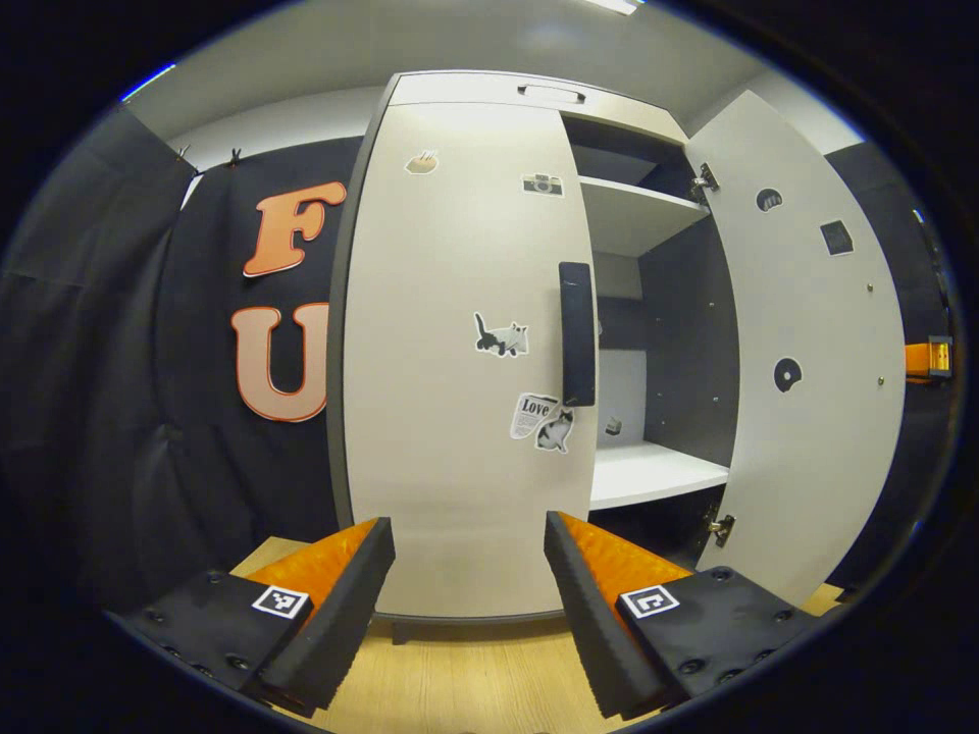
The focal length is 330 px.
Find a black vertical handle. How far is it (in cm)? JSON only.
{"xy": [574, 271], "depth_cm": 27.2}
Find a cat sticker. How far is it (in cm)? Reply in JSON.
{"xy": [502, 343], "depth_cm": 30.8}
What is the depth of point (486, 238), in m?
0.309
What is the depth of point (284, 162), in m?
0.713
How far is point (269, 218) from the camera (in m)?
0.699
